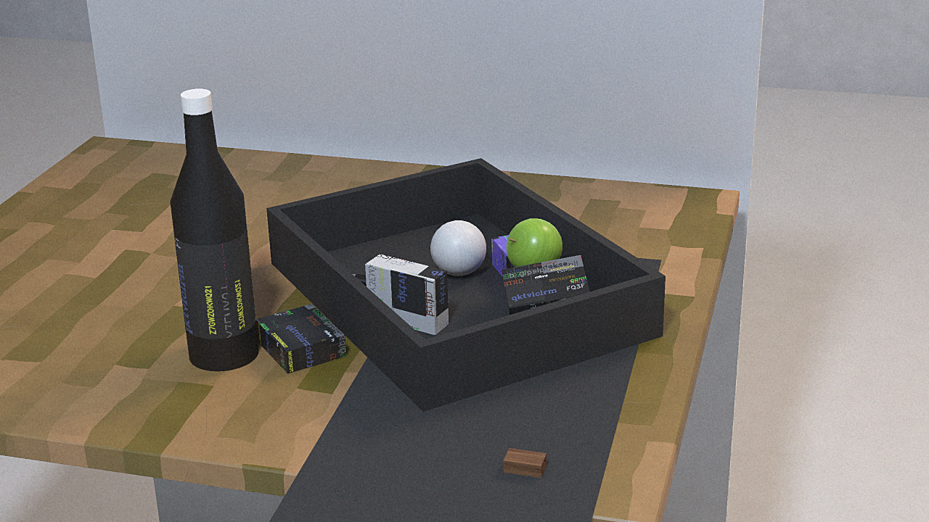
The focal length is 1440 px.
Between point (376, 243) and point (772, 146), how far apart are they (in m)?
2.596

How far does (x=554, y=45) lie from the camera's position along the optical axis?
199.2cm

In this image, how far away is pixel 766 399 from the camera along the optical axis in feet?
9.693

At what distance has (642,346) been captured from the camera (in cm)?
157.9

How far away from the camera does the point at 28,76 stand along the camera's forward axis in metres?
4.902

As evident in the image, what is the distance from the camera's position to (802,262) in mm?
3510

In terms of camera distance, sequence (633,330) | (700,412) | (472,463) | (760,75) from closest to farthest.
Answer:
(472,463) < (633,330) < (700,412) < (760,75)

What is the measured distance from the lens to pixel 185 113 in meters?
1.448

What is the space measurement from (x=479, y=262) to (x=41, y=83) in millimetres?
3492

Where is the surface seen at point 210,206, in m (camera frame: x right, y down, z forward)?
(-0.259, -0.056, 1.468)

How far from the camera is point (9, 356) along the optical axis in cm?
158.8

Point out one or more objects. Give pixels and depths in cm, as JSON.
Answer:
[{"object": "box", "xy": [543, 283], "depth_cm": 157.1}, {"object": "block", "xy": [525, 462], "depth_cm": 135.8}]

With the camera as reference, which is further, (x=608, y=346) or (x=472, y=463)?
(x=608, y=346)

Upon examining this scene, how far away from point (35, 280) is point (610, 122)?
80.2cm

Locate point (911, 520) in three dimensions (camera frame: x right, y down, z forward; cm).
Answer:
(79.8, 46.3, 257.9)

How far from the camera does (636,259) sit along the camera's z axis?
1.602 meters

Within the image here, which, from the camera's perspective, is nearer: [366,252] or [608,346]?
[608,346]

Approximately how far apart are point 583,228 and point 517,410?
296 mm
